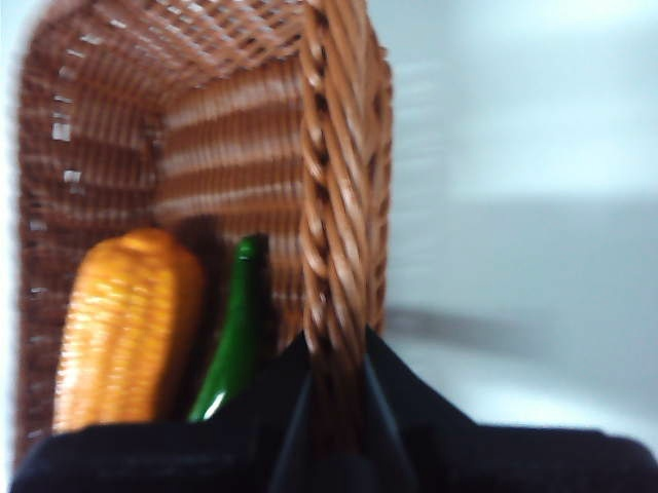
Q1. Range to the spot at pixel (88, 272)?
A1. 204 millimeters

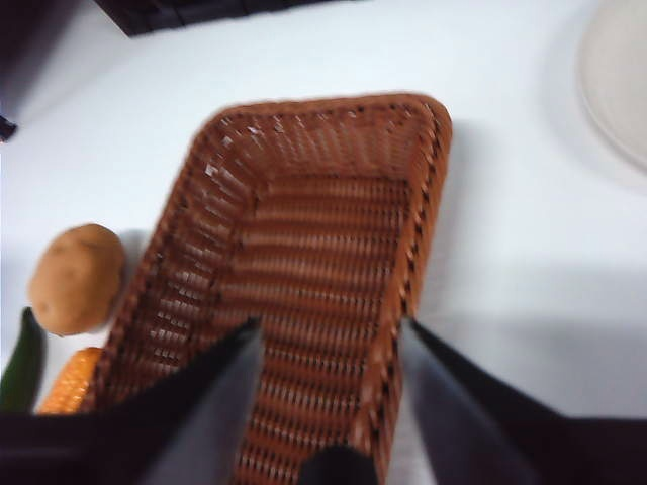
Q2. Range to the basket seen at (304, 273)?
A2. 331 millimeters

